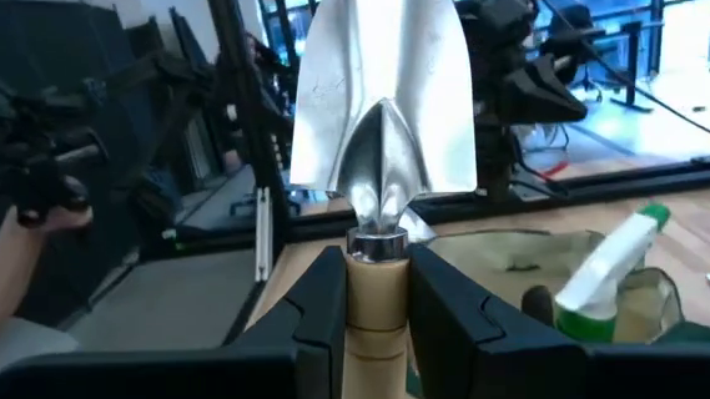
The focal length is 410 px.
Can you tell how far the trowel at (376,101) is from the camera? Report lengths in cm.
around 9.6 cm
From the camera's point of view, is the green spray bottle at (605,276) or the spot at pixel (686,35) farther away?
the spot at pixel (686,35)
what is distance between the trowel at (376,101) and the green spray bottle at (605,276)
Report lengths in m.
around 0.204 m
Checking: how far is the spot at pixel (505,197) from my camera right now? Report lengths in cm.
around 65.2 cm
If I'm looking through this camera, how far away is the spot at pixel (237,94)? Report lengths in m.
around 0.611 m
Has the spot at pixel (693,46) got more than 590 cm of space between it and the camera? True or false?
false
